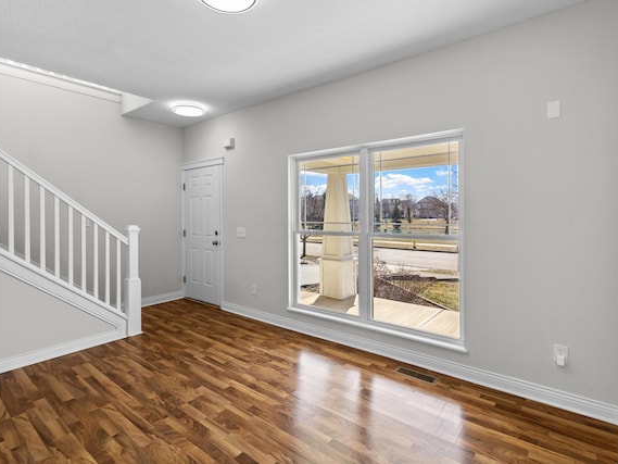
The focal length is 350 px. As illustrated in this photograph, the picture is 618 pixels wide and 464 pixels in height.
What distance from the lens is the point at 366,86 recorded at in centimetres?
336

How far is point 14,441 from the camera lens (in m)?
1.97

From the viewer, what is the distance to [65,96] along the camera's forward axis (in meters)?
4.23

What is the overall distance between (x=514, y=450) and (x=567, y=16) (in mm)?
2756

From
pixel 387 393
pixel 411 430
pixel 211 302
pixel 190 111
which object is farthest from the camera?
pixel 211 302

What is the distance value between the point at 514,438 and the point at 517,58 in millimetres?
2547

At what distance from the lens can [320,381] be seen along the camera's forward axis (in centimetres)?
275

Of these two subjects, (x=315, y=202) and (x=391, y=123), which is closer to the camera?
(x=391, y=123)

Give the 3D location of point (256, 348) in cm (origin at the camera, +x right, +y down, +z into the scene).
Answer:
(-53, 117, 347)

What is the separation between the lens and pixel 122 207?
4788mm

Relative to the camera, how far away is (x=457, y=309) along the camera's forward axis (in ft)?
9.91

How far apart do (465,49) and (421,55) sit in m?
0.35

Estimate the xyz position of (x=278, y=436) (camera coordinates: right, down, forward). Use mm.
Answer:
(-184, 1221, 2068)

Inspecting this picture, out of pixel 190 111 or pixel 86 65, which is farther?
pixel 190 111

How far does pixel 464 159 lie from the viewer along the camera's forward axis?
9.29 ft

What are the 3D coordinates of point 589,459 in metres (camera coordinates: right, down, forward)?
(1.51, 1.22, 1.92)

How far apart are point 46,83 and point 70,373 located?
11.2 ft

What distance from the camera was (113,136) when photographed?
4.67 meters

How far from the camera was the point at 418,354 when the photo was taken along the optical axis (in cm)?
308

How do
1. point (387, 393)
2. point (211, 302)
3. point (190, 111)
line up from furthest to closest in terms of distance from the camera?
1. point (211, 302)
2. point (190, 111)
3. point (387, 393)

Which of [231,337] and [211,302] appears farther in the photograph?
[211,302]

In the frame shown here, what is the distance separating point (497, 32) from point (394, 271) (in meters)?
2.10

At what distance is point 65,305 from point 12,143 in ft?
6.87
